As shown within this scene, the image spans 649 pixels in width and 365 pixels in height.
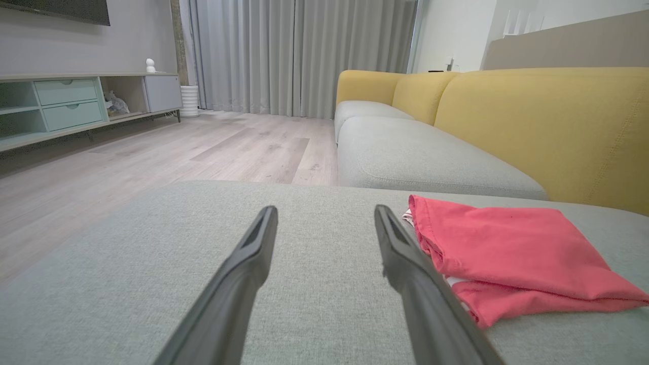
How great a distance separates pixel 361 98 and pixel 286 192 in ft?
8.298

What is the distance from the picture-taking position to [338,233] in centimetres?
31.5

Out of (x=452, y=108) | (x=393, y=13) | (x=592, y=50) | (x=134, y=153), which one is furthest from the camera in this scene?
(x=393, y=13)

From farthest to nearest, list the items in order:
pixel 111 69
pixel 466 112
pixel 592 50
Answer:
1. pixel 111 69
2. pixel 466 112
3. pixel 592 50

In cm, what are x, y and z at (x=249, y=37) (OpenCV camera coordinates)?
(-97.5, -204.5, 321.5)

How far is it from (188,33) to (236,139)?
217.8 centimetres

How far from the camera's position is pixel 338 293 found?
0.759 feet

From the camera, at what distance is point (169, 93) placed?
2.397 m

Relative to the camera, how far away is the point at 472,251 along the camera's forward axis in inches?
10.29

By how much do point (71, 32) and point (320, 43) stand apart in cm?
249.2

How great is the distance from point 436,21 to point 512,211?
9.376ft

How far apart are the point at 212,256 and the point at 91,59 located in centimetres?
261.3

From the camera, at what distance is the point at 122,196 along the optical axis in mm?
1119

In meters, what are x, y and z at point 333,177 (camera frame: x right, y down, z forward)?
(0.057, -0.093, 1.507)

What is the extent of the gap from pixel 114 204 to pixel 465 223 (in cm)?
132.2

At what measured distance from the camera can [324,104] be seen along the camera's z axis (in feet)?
11.543

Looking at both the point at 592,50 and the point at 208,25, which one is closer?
the point at 592,50

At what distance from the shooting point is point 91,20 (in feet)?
5.760

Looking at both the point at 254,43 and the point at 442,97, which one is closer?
the point at 442,97

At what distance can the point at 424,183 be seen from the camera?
647 millimetres

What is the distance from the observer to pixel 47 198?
105.0 centimetres

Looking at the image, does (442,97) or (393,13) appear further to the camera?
(393,13)

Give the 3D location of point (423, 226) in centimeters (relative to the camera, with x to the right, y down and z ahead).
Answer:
(11.9, 4.0, 29.6)
